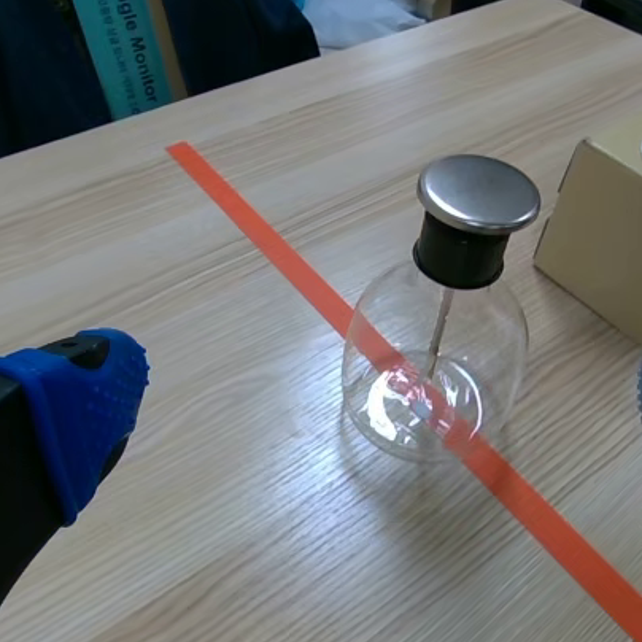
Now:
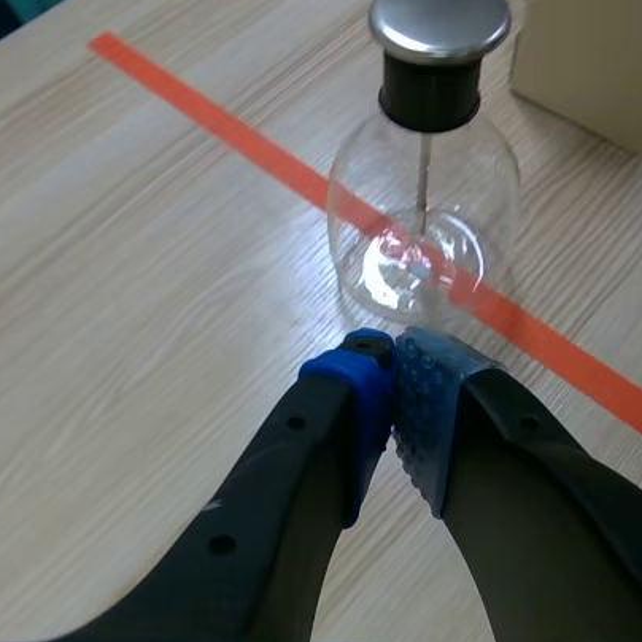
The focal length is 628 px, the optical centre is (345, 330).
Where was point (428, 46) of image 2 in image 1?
[464, 215]
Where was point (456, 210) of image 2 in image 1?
[465, 361]
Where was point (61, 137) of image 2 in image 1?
[121, 221]
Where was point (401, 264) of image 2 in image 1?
[404, 401]
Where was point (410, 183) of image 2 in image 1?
[427, 328]
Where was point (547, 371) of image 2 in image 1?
[525, 532]
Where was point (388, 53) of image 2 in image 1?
[429, 212]
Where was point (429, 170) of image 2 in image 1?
[447, 320]
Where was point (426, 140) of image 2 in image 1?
[449, 293]
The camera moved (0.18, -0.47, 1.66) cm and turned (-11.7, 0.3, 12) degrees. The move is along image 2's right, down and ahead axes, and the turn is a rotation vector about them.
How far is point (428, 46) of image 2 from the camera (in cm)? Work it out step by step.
In image 1: (464, 215)
Lens distortion: small
Without the rotation = (464, 215) rotated by (11.7, -0.3, -12) degrees = (426, 52)
Parallax in y = 52 - 46 = 6 px, too small to triangulate
Depth ≈ 20.8 cm
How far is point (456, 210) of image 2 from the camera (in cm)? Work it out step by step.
In image 1: (465, 361)
Lens distortion: small
Without the rotation = (465, 361) rotated by (11.7, -0.3, -12) degrees = (454, 207)
Parallax in y = 207 - 210 = -3 px, too small to triangulate
Depth ≈ 27.4 cm
